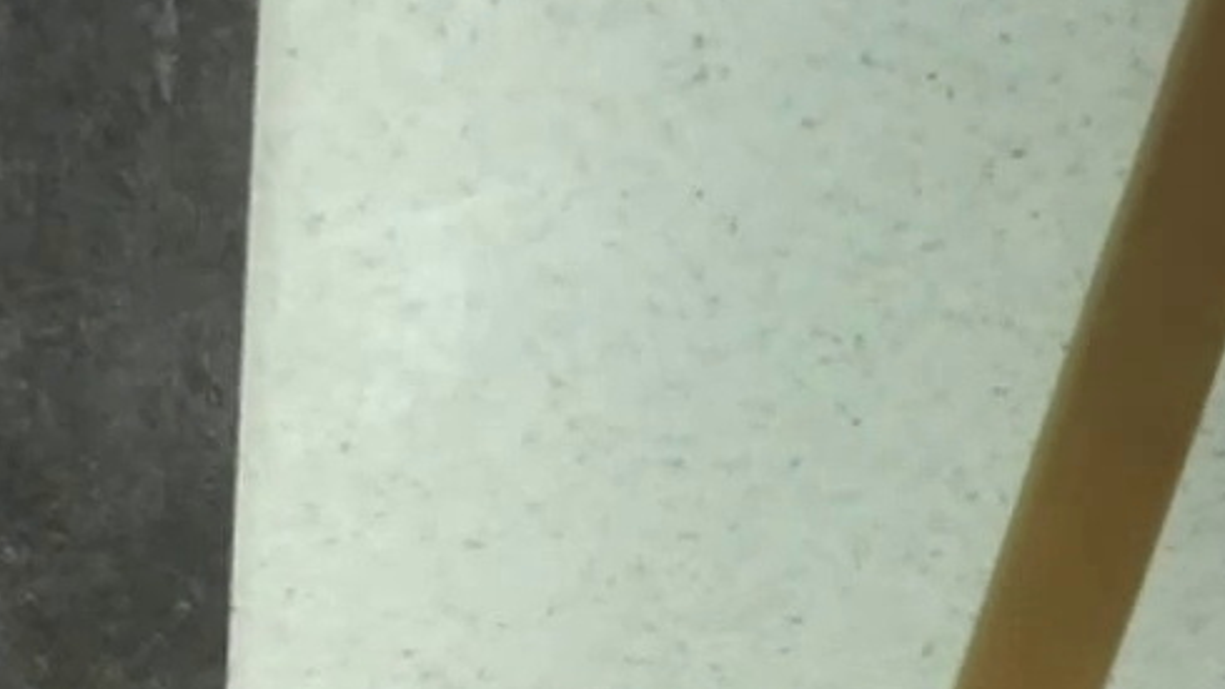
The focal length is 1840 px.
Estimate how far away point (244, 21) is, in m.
1.218
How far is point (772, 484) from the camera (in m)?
0.342
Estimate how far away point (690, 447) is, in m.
0.339
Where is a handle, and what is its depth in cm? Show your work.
Location: (1116, 427)
Endpoints: (1078, 317), (1219, 369)
Size in the image = √((1219 - 1078)² + (369 - 317)²) = 150 px
True size ≈ 1.5 cm
Depth = focal length · true size / size in the image = 1840 · 1.5 / 150 = 18.4 cm
